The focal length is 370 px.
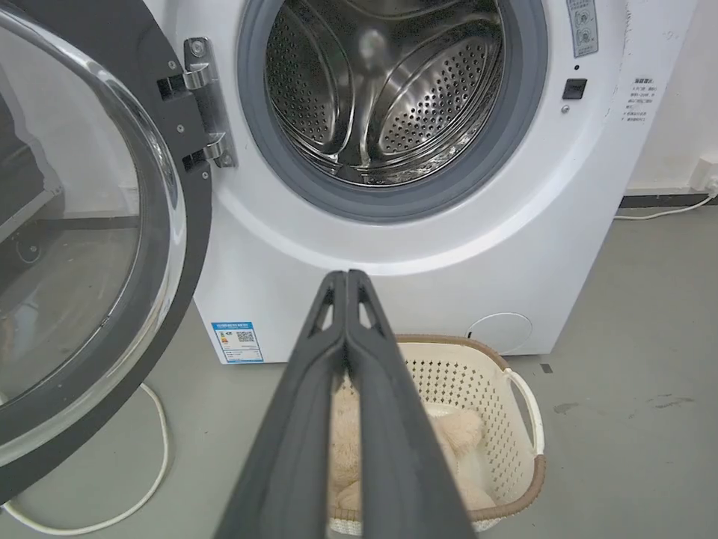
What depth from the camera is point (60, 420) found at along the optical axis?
0.810ft

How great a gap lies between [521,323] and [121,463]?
2.249ft

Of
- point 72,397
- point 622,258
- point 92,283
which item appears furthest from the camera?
point 622,258

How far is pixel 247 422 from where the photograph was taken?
2.023 ft

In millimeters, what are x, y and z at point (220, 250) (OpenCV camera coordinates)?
(-194, -26, 507)

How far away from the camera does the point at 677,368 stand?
2.176ft

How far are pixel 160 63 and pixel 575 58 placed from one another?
0.416 metres

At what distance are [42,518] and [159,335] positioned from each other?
40.9cm

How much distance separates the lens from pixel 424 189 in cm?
48.6

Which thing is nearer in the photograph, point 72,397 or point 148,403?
point 72,397

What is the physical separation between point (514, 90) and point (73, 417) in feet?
1.678

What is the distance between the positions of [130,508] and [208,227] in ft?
1.433

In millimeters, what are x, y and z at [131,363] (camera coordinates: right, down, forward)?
(-176, 73, 279)

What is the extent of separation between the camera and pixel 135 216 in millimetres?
337

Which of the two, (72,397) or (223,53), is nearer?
(72,397)

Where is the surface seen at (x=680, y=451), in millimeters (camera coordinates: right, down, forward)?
(497, 283, 550)

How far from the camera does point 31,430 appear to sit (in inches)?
9.13

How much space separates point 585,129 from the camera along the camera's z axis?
42.0 centimetres

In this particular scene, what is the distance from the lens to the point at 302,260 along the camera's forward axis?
52.0cm

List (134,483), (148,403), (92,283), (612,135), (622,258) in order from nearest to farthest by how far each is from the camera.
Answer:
(92,283) → (612,135) → (134,483) → (148,403) → (622,258)

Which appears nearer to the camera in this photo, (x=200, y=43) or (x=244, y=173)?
(x=200, y=43)

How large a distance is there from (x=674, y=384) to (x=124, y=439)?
3.152ft

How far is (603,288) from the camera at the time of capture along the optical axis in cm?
83.3
